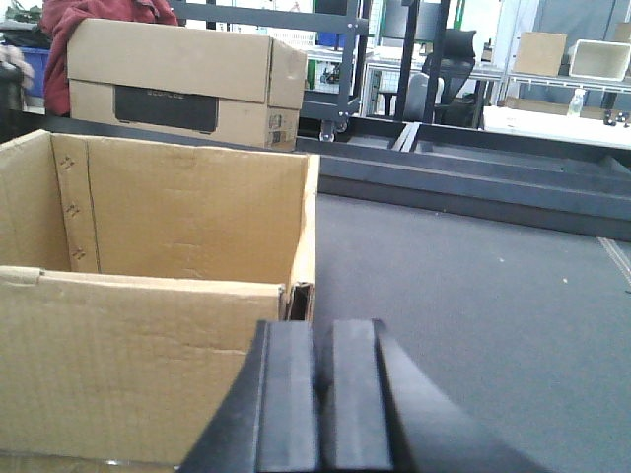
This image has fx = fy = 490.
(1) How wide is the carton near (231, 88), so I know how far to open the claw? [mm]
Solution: 212 mm
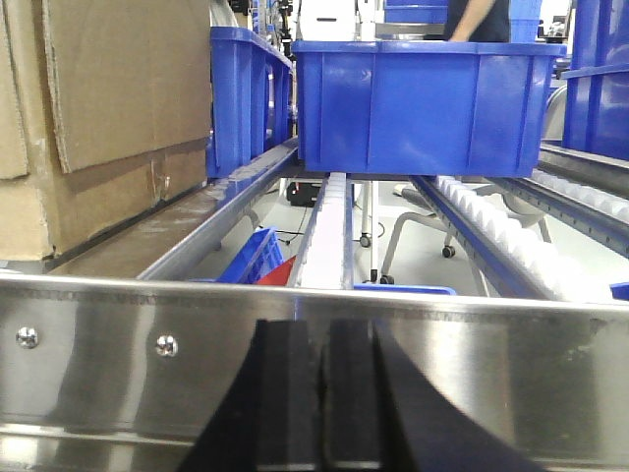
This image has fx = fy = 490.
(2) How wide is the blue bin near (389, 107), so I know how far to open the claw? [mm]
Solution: 181 mm
